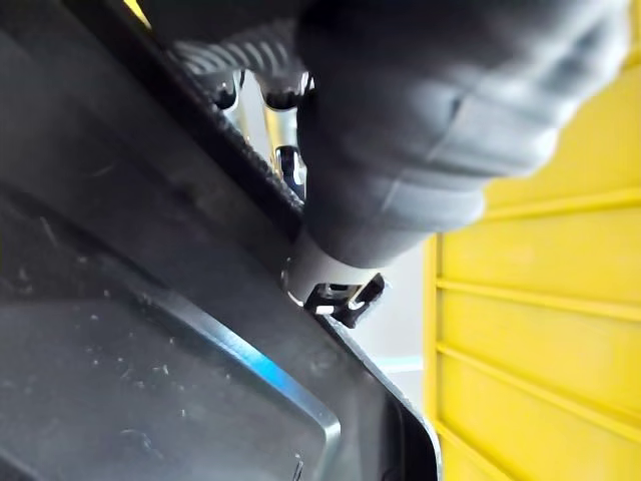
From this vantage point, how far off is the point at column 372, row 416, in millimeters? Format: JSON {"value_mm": 161}
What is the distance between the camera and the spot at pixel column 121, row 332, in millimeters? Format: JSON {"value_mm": 141}
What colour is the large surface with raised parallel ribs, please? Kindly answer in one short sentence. The ribbed surface is yellow.
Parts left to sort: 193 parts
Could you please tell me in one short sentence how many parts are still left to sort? There are 193 parts left to sort.
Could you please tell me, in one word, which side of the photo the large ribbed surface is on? Right.
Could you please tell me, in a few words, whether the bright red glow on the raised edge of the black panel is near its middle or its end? The glow is blue, not red.
